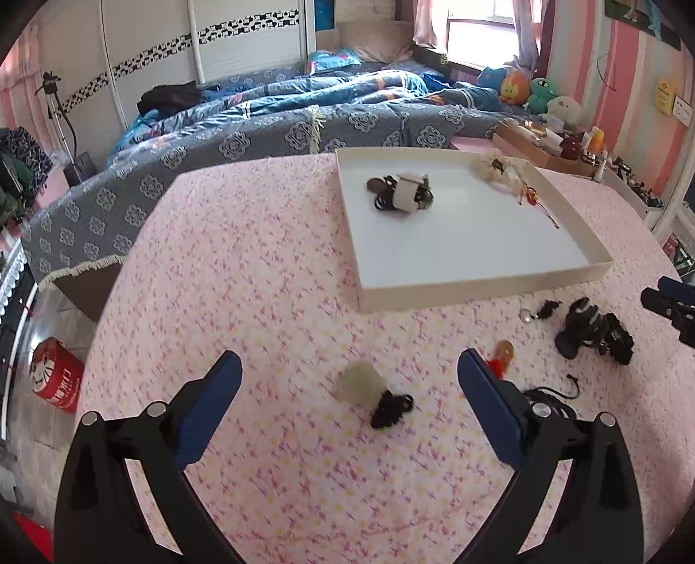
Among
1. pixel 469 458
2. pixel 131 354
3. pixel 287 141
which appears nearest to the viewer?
pixel 469 458

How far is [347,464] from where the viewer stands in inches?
5.91

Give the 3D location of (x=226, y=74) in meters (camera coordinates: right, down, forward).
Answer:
(-1.089, -1.854, 1.743)

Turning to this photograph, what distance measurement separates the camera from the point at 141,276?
9.72 inches

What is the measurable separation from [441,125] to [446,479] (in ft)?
2.658

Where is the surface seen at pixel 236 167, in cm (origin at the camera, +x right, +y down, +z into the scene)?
(-17.8, -18.3, 38.8)

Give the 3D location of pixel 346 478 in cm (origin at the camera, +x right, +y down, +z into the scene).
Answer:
(-0.1, 12.7, 14.3)

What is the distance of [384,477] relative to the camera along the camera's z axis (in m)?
0.143

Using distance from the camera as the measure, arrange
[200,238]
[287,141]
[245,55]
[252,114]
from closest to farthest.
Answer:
1. [200,238]
2. [287,141]
3. [252,114]
4. [245,55]

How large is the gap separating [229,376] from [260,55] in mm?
2678

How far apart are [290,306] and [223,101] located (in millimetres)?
1506

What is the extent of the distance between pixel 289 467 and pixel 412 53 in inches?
102.99

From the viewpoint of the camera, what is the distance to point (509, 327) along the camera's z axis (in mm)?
212

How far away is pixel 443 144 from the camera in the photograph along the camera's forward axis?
681 mm

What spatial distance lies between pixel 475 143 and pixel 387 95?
2.136ft

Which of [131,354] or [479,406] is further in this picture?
[131,354]

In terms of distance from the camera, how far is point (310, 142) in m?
0.648

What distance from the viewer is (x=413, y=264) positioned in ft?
0.841

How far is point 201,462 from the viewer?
0.464 ft

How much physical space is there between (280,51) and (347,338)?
2.621m

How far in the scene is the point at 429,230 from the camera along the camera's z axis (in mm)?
286

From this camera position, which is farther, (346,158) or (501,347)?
(346,158)

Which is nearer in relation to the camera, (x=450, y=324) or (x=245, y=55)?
(x=450, y=324)
